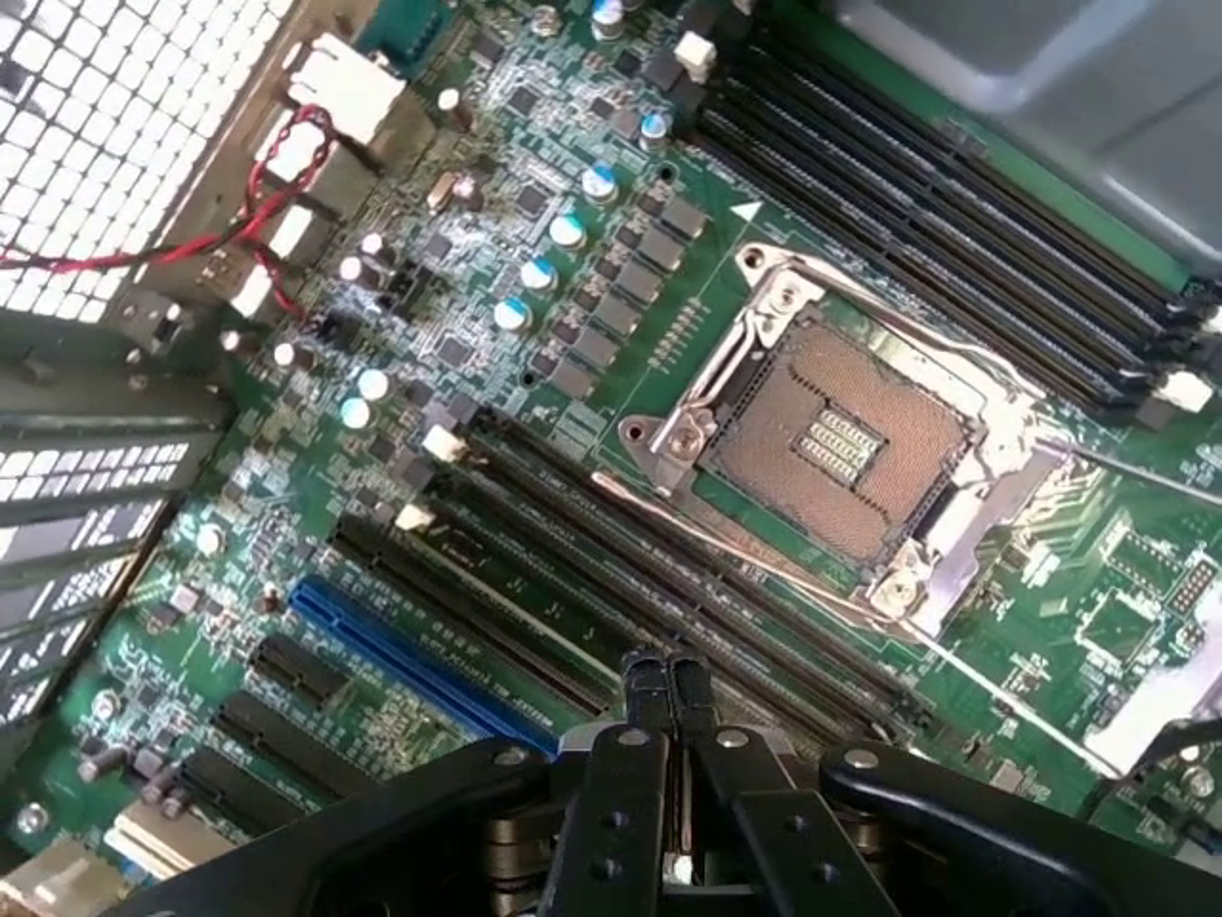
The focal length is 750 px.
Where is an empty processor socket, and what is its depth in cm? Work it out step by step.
Pixel: (841, 449)
Opposite edges: (751, 383), (929, 506)
Size in pixels = sqrt((929 - 751)**2 + (506 - 383)**2) = 216 px
True size ~ 5.8 cm
Distance from the camera = focal length * true size / size in pixels = 750 * 5.8 / 216 = 20.1 cm
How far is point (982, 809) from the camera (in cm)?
9.0
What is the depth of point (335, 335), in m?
0.192
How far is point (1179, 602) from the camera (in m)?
0.200
